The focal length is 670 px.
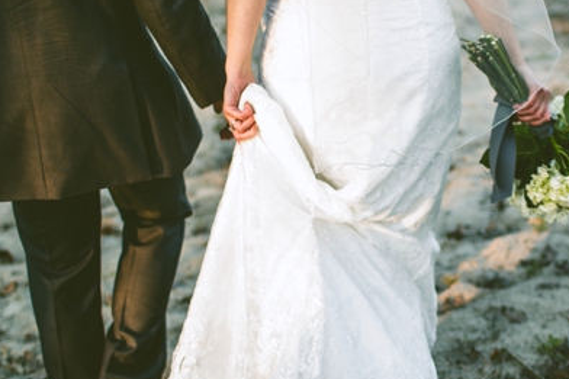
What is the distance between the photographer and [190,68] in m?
2.40

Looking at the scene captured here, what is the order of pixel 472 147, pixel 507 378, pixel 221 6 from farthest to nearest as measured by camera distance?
pixel 221 6
pixel 472 147
pixel 507 378

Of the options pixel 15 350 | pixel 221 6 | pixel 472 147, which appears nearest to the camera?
pixel 15 350

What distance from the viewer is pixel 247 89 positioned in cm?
227

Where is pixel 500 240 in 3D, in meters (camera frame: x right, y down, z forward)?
(1.30, 0.31, 3.93)

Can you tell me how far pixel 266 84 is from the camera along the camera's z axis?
2349mm

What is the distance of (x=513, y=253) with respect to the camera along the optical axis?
148 inches

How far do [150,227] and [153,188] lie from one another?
0.17m

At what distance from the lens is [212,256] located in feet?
7.69

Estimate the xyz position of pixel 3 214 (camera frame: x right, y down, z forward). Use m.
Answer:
(-2.02, 0.18, 5.21)

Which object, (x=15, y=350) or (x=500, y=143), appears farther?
(x=15, y=350)

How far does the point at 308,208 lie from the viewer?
2.17 m

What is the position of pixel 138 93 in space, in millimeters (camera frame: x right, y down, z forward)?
(-496, -330, 2421)

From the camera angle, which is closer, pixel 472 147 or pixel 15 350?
pixel 15 350

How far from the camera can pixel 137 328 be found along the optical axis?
8.68 feet

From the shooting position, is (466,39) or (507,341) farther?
(507,341)

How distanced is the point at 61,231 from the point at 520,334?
207 centimetres

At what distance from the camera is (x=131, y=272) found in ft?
8.68

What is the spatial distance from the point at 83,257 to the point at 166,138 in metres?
0.54

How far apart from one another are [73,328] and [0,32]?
3.47 feet

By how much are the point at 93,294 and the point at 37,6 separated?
1.03 m

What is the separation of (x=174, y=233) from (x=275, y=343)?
2.41 feet

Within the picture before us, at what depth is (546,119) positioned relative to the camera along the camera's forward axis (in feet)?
7.62
